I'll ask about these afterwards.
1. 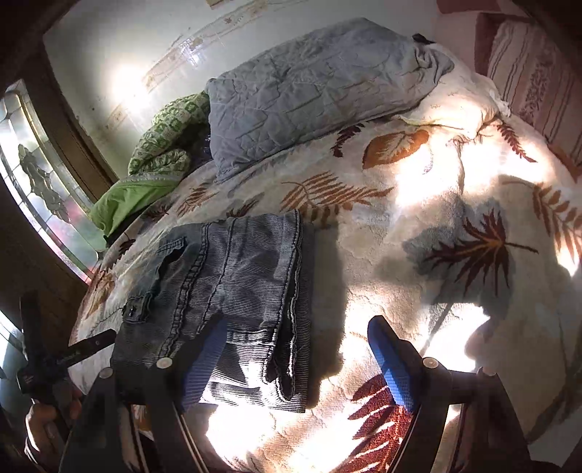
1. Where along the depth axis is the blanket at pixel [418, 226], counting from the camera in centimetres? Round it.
~19 centimetres
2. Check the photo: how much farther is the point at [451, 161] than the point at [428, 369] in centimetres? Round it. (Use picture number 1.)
~16 centimetres
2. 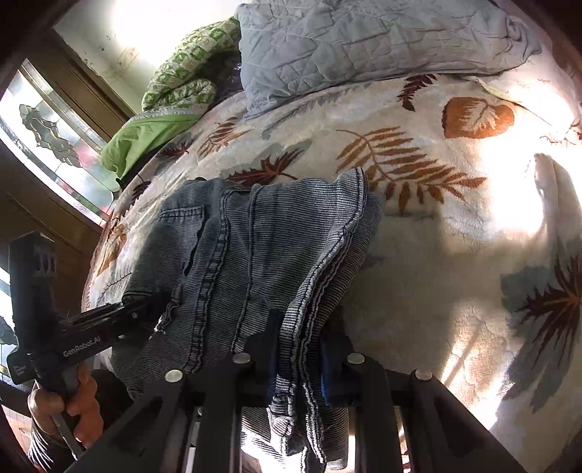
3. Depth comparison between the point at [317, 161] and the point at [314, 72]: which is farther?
the point at [314, 72]
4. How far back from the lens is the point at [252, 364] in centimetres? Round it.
~8 centimetres
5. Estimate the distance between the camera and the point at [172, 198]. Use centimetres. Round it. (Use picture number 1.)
~61 centimetres
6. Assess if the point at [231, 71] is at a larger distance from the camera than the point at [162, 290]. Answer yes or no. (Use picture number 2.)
yes
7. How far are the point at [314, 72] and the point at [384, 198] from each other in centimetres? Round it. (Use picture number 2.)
~31 centimetres
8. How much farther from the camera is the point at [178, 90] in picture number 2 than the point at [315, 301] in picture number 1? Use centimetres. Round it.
25 centimetres
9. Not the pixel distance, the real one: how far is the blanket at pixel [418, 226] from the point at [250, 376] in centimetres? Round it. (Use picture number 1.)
~19 centimetres
